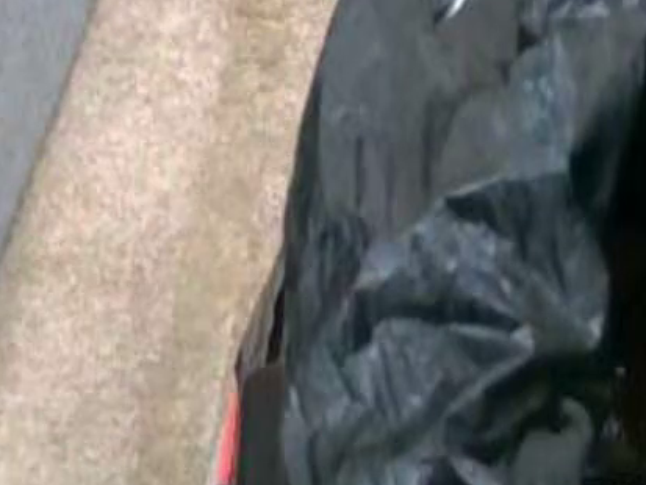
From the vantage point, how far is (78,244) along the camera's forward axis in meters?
0.511

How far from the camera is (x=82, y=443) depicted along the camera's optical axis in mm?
438

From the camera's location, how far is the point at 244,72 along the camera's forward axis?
1.937ft

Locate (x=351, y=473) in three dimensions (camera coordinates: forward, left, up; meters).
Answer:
(0.079, -0.003, -0.018)

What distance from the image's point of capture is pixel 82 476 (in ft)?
1.404

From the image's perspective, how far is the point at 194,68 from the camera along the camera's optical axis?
0.593 metres

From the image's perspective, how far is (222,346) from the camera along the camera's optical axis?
0.471m

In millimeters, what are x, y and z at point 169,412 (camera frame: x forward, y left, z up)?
(448, 92, -76)

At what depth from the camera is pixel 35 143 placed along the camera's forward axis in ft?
1.767

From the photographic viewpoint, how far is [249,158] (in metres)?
0.547

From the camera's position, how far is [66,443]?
438 millimetres
